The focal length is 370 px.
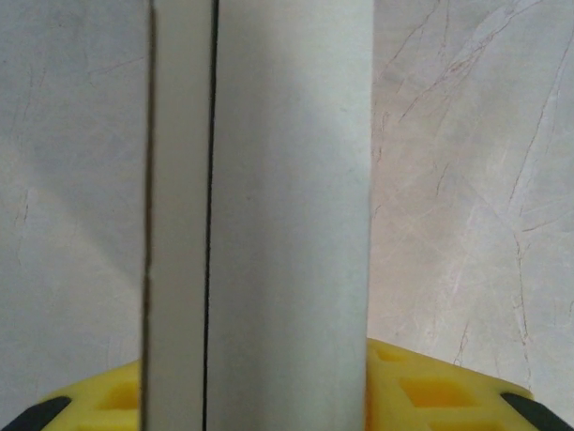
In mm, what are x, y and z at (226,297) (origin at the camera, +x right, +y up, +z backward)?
(-10, -14, -62)

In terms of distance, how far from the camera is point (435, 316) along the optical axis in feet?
0.63

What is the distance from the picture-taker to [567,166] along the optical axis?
19.4 centimetres

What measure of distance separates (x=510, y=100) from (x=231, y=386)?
0.671ft

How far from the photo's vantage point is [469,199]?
0.19 meters

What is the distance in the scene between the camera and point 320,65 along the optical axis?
0.06 m

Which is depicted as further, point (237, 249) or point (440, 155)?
point (440, 155)

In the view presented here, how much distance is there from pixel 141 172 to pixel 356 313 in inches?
6.29

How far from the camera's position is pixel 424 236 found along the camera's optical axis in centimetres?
19.2

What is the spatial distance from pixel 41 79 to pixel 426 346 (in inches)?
9.69

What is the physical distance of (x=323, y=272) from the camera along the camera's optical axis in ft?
0.21

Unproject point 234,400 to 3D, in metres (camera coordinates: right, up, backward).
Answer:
(-0.009, -0.032, -0.063)

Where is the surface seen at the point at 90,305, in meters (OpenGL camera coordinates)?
(-0.103, -0.047, -0.189)

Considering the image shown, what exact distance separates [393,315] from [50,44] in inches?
9.08

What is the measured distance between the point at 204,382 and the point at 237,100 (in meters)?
0.05

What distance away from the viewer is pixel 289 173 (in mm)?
63

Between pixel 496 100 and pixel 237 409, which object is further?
pixel 496 100

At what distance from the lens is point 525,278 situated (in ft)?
0.63

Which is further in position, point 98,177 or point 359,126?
point 98,177

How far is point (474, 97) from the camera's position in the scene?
0.639 ft

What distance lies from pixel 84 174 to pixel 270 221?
166mm
